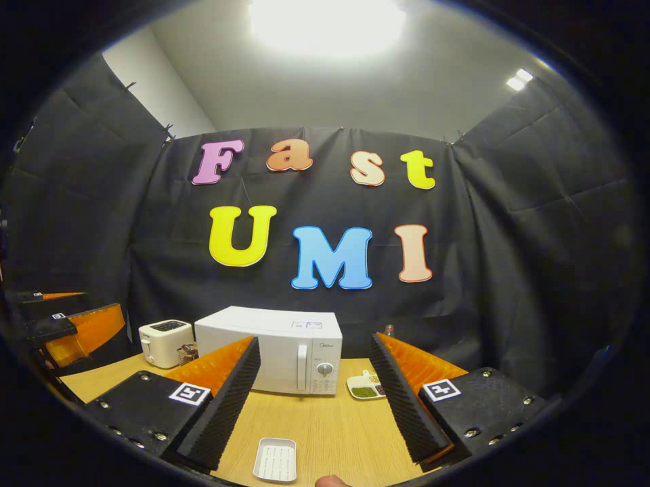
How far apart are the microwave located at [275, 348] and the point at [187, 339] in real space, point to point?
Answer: 39.4 centimetres
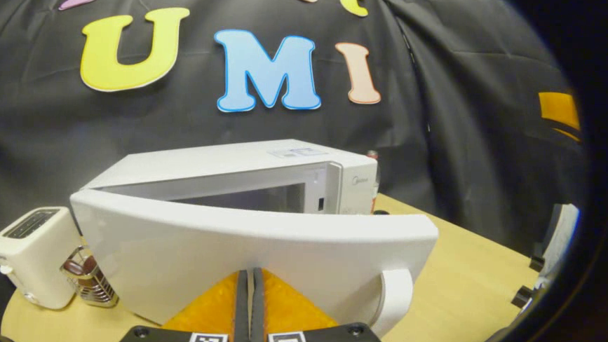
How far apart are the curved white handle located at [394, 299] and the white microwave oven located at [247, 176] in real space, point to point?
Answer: 22.8 centimetres
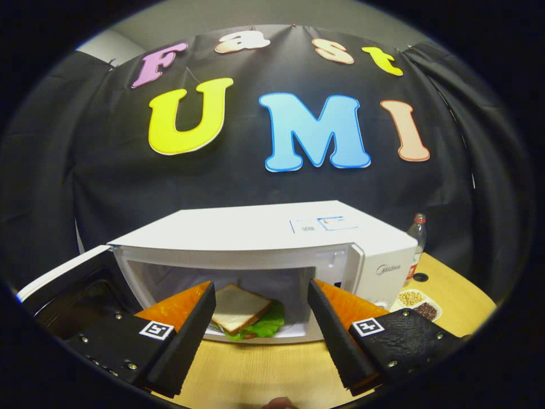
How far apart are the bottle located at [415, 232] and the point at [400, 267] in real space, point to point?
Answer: 29.0 centimetres
